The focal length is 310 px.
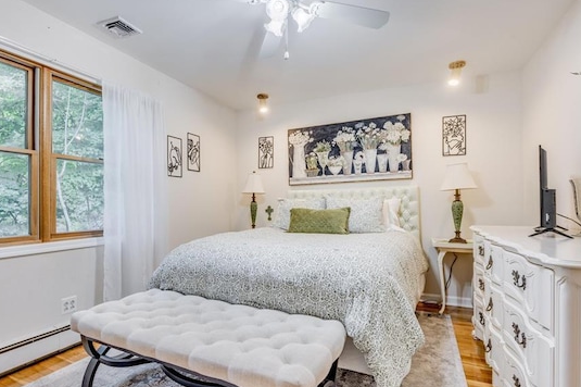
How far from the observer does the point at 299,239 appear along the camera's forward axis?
2550mm

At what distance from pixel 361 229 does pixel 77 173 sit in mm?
2640

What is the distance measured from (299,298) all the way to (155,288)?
3.56ft

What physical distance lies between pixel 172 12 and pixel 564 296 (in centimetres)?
269

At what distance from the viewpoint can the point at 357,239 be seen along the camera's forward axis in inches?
99.1

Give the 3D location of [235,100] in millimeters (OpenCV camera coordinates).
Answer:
(-754, -1236, 4120)

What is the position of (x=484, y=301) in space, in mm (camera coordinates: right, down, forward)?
(1291, 727, 2105)

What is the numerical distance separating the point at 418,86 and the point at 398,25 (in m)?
1.34

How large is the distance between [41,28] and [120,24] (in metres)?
0.54

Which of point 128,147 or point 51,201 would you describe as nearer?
point 51,201

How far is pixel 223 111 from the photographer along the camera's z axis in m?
4.29

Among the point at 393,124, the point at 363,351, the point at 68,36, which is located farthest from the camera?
the point at 393,124

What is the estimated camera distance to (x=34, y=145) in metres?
2.18

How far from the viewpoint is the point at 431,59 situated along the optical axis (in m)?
3.05

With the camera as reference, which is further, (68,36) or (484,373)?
(68,36)

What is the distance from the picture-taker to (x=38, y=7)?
2.13 metres

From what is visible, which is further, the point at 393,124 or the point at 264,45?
the point at 393,124

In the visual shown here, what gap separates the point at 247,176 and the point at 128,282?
2274mm

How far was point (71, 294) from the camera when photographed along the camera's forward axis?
7.55ft

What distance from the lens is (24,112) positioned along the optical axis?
7.11 feet

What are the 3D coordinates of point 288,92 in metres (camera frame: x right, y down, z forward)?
(-0.04, -1.23, 3.85)

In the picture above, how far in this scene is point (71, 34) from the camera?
7.81ft

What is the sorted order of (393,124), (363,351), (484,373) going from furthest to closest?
1. (393,124)
2. (484,373)
3. (363,351)
